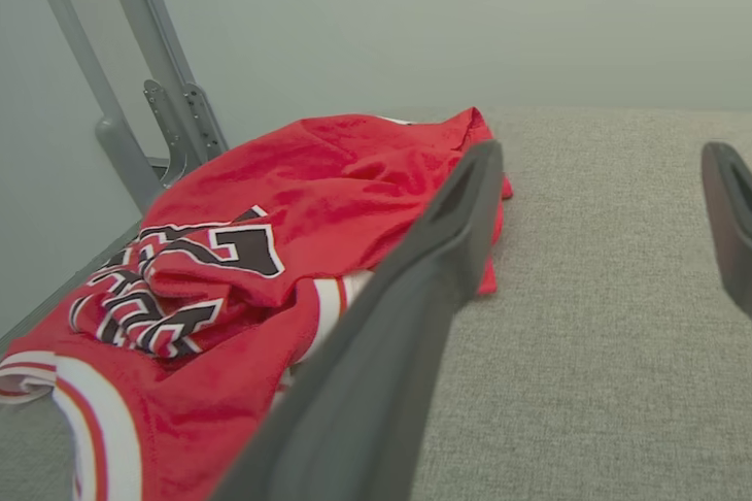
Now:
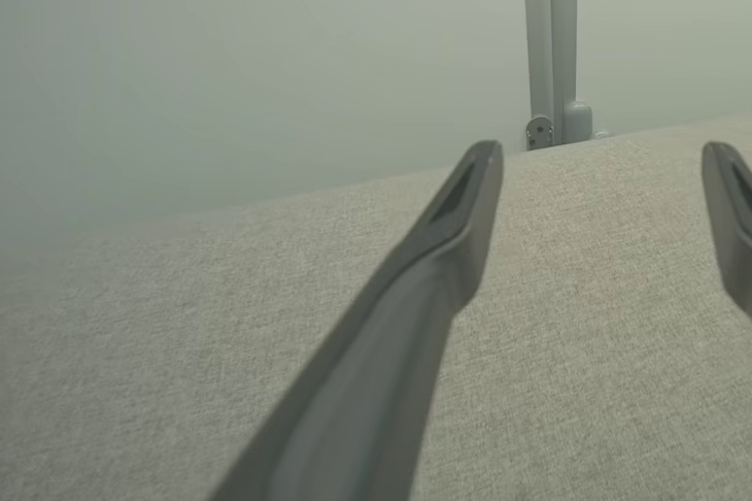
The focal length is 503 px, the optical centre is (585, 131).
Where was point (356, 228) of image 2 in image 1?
[715, 131]
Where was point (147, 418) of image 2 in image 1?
[624, 194]
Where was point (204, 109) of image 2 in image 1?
[558, 48]
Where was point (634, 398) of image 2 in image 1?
out of view
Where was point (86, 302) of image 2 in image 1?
[561, 136]
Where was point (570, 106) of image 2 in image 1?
out of view
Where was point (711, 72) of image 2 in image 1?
out of view
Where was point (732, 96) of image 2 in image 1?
out of view
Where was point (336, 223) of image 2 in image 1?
[699, 125]
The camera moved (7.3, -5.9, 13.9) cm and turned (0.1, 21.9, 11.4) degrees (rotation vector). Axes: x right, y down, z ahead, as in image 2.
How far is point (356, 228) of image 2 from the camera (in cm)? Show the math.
In image 1: (715, 131)
Lens distortion: small
With the camera's turn undone = (715, 131) rotated by (-0.1, -21.9, -11.4) degrees = (518, 126)
Disparity in x = 518 - 356 = 162 px
Pixels from centre = 518 - 585 = -67 px
Depth = (focal length * move right - pixels from centre * move ahead) / disparity = (503 * 7.3 - (-67) * 13.9) / 162 = (3671.9 - (-931.3)) / 162 = 4603.2 / 162 = 28.4 cm
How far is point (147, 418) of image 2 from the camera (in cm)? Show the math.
In image 1: (624, 194)
Lens distortion: too large to triangulate
Estimated depth: about 18.0 cm
